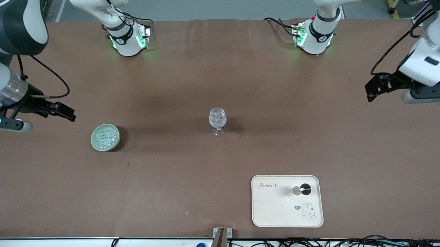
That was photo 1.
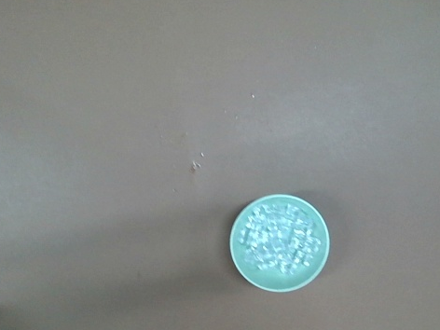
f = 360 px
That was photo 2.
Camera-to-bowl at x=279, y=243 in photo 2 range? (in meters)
0.514
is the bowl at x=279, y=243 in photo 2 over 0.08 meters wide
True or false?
true
